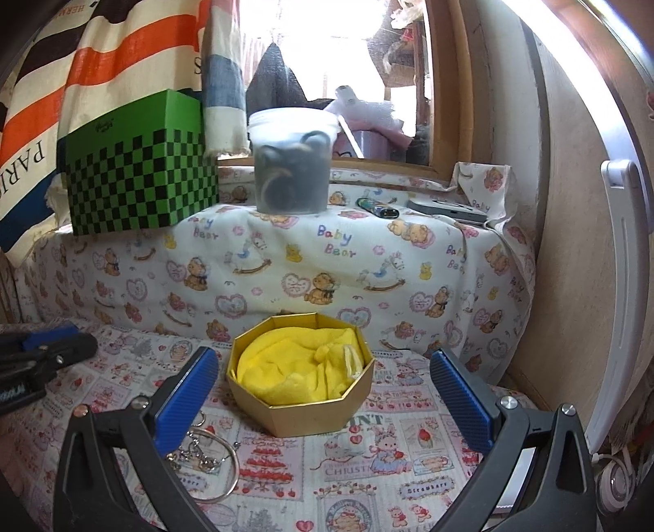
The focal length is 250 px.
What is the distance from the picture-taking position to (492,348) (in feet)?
0.922

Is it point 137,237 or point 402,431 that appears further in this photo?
point 137,237

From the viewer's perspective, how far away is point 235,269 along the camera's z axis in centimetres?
23.6

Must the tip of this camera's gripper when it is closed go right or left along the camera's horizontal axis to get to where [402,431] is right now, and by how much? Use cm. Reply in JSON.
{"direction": "right", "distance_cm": 6.0}

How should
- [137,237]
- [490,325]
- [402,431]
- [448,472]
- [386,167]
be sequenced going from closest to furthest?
1. [448,472]
2. [402,431]
3. [137,237]
4. [490,325]
5. [386,167]

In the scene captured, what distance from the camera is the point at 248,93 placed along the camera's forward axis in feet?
1.544

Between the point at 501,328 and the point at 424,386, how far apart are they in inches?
5.94

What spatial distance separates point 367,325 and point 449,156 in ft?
0.980

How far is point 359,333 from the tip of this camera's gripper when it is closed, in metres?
0.101

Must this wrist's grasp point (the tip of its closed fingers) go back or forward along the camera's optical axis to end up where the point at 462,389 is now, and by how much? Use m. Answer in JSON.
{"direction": "back", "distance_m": 0.054}

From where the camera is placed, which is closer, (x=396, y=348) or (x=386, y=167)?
(x=396, y=348)

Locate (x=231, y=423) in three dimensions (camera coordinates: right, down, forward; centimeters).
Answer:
(-7.6, 11.9, 16.7)

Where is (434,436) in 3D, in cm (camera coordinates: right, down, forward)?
(9.0, 13.1, 16.0)

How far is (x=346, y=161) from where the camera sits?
0.342m

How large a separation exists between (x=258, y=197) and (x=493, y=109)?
0.377 metres

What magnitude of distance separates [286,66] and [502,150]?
0.612 meters

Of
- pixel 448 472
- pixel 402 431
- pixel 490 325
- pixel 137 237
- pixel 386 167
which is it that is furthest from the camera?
pixel 386 167

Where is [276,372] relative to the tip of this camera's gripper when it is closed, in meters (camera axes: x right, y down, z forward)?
(-0.043, 0.047, 0.074)

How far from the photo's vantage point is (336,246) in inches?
8.74

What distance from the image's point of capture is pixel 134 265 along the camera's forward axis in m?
0.228

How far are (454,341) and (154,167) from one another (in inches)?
13.81

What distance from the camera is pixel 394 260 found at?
0.744 ft

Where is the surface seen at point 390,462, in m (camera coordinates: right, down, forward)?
(0.046, 0.132, 0.138)

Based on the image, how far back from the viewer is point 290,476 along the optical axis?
0.424 feet

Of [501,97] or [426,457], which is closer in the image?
[426,457]

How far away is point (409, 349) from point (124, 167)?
366mm

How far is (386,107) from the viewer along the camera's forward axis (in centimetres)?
33.5
